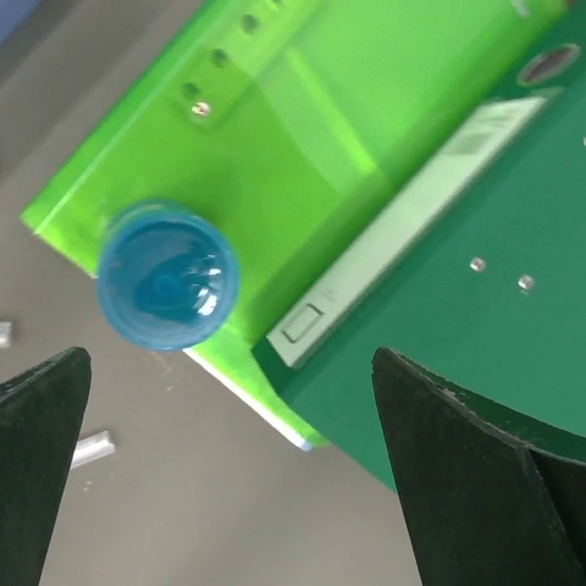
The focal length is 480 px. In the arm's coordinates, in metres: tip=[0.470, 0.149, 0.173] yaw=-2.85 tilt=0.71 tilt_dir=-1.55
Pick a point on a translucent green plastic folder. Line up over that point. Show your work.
Translucent green plastic folder: at (286, 115)
Going straight down, the gripper lands at: (195, 309)
Error right in the picture: about 0.063 m
Error up in the picture: about 0.098 m
Picture right, in the arm's axes = (cos(yaw), sin(yaw)) = (cos(-2.85), sin(-2.85)) = (-0.958, -0.287)
Picture up, in the arm's axes = (-sin(yaw), cos(yaw)) = (0.287, -0.958)
Move = error right * picture right + error up * picture up = 0.063 * (-0.958, -0.287) + 0.098 * (0.287, -0.958) = (-0.032, -0.112) m
Goal = tip + move = (0.470, 0.149) + (-0.032, -0.112) = (0.438, 0.037) m
Distance to move = sqrt((-0.032)^2 + (-0.112)^2) = 0.116 m
Lined up before the move (within 0.02 m)? 0.116 >= 0.02, so no
